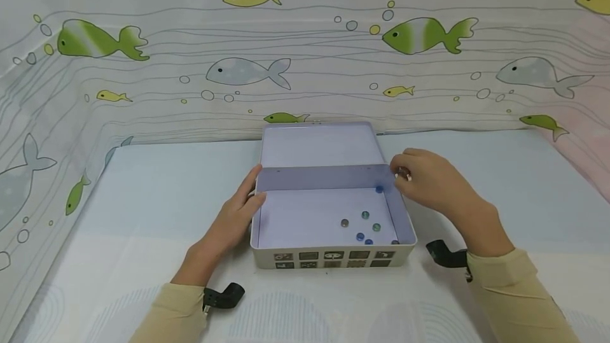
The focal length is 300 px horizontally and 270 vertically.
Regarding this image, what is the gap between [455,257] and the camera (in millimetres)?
433

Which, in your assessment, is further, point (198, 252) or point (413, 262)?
point (413, 262)

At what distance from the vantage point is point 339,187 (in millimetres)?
579

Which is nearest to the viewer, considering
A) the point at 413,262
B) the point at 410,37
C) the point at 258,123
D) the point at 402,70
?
the point at 413,262

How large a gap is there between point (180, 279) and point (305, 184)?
0.278 m

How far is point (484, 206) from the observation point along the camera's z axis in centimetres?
39.6

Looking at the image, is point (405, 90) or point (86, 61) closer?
point (86, 61)

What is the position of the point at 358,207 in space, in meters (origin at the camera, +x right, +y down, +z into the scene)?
(0.098, 0.074, 0.559)

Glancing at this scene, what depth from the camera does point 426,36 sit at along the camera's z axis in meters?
0.555

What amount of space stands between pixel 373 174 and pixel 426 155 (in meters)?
0.143

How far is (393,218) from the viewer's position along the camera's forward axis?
55.3 cm

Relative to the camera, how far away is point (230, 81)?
1.928 feet

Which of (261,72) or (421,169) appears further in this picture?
(261,72)

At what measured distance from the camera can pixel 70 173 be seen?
48.6 centimetres

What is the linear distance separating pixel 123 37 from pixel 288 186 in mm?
404

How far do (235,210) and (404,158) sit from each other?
0.900 feet

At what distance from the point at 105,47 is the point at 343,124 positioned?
488 millimetres

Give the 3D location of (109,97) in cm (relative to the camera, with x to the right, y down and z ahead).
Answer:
(-39.4, -16.6, 57.9)

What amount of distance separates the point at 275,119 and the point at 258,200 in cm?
27.9

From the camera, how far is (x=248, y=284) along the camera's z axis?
460 millimetres

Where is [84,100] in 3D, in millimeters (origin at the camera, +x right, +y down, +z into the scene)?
(-417, -150, 541)

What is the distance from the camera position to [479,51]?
1.960ft

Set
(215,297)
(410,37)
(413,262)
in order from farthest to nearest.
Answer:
(410,37) → (413,262) → (215,297)
